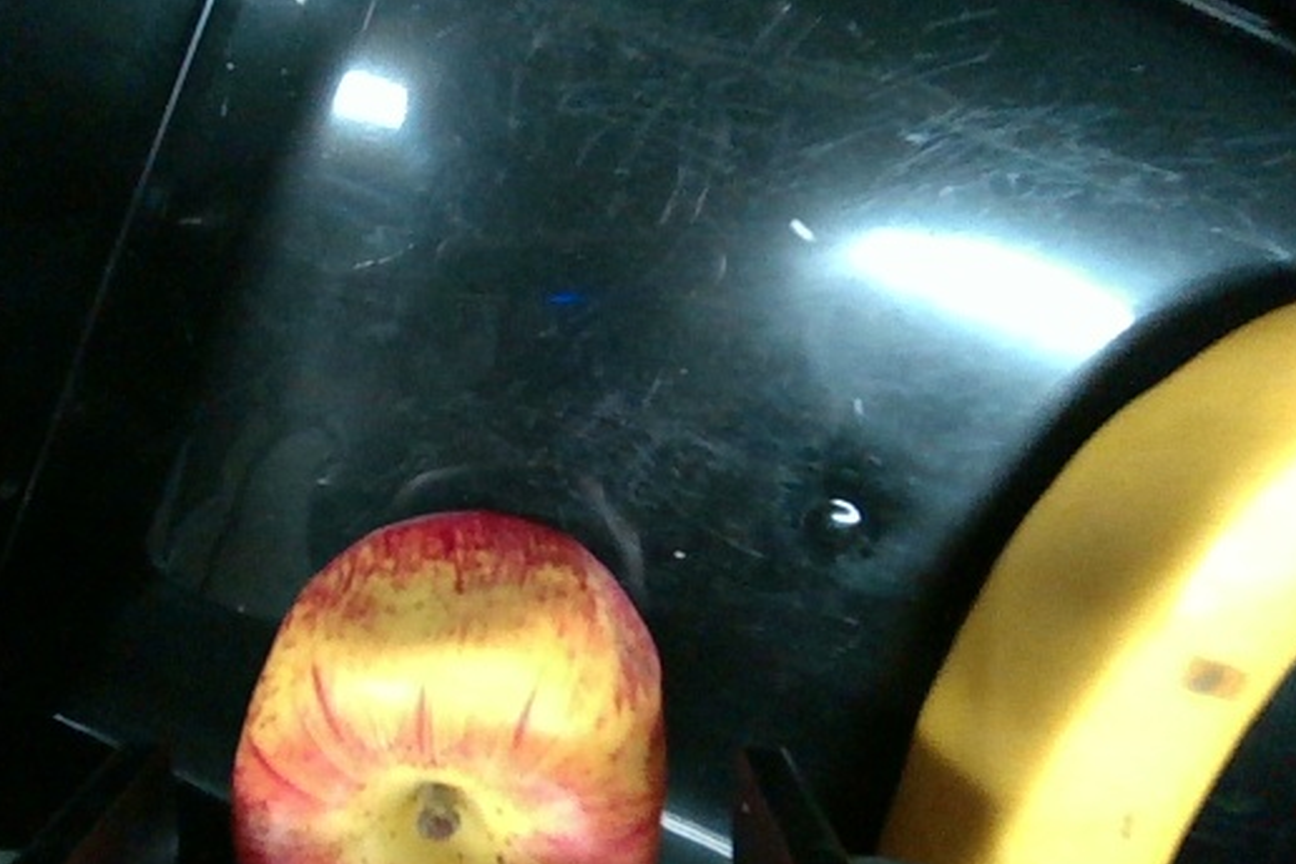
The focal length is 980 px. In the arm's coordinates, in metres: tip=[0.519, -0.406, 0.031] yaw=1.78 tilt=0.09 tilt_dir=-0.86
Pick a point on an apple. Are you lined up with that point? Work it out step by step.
Apple: pixel (450, 764)
Going straight down, the gripper lands at: (454, 808)
Error right in the image ≈ 0.004 m
Error up in the image ≈ 0.024 m
Image right, in the arm's axes = (cos(yaw), sin(yaw)) = (cos(1.78), sin(1.78)) = (-0.208, 0.978)
Image up, in the arm's axes = (-sin(yaw), cos(yaw)) = (-0.978, -0.208)
Move = error right · image right + error up · image up = 0.004 · (-0.208, 0.978) + 0.024 · (-0.978, -0.208) = (-0.024, -0.001) m
Target = tip + move = (0.519, -0.406) + (-0.024, -0.001) = (0.495, -0.407) m
Distance to move = √((-0.024)² + (-0.001)²) = 0.024 m
Lined up (within 0.02 m)? 0.024 ≥ 0.02, so no
